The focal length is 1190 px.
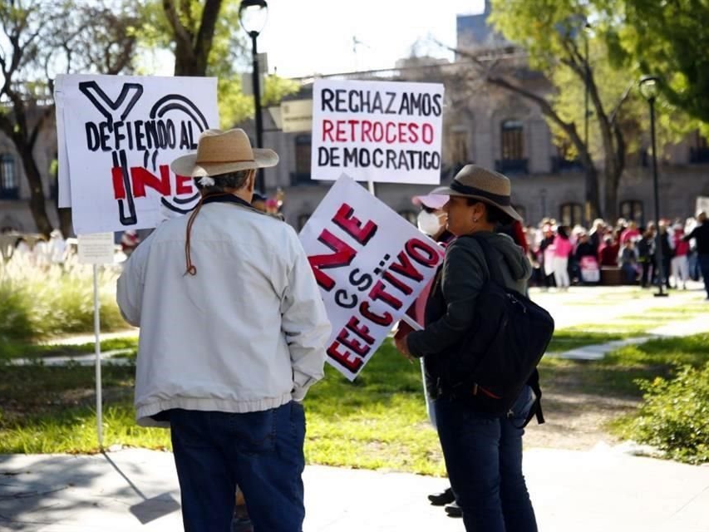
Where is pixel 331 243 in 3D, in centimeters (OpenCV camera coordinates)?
(-13, -12, 650)

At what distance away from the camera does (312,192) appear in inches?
2563

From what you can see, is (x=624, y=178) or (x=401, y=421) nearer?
(x=401, y=421)

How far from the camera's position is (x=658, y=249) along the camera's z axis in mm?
26866

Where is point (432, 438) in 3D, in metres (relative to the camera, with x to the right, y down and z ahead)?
(0.56, 1.23, 8.45)

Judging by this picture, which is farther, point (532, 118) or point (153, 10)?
point (532, 118)

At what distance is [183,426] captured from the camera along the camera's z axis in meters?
4.14

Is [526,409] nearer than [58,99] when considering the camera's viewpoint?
Yes

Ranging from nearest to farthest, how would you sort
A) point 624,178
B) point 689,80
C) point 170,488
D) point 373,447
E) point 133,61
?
point 170,488, point 373,447, point 689,80, point 133,61, point 624,178

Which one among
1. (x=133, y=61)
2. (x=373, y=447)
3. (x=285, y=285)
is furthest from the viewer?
(x=133, y=61)

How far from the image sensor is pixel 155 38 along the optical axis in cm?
2726

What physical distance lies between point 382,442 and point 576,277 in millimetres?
25115

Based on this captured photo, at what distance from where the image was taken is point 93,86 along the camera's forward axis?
6977 millimetres

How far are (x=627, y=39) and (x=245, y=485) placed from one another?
79.1ft

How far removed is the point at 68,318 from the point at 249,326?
15.0 metres

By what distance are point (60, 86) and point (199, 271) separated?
3.23m

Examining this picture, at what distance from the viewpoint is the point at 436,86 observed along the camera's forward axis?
27.6 ft

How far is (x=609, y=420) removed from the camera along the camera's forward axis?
9.47 meters

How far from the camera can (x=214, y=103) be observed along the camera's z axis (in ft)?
23.2

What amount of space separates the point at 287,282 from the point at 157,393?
0.59 metres

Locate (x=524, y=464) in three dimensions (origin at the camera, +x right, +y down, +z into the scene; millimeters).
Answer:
(1082, 1259, 7545)

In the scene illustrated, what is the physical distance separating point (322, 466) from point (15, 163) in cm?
6431

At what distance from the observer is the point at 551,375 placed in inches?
483
